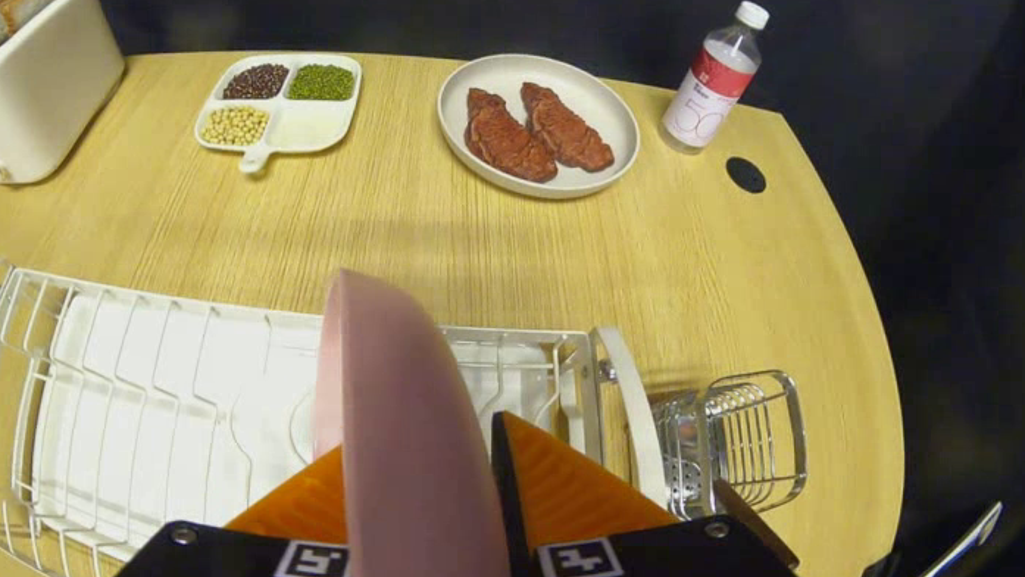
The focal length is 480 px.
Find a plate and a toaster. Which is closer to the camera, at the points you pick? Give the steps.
Plate: pixel (496, 74), depth ~ 48.3 cm
Toaster: pixel (58, 66), depth ~ 31.2 cm
Compare the depths: 31.2 < 48.3
Closer: toaster
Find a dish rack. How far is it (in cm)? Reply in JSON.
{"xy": [143, 390], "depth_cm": 24.6}
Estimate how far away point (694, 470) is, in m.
0.20
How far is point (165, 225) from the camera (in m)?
0.34
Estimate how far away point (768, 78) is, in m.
0.54
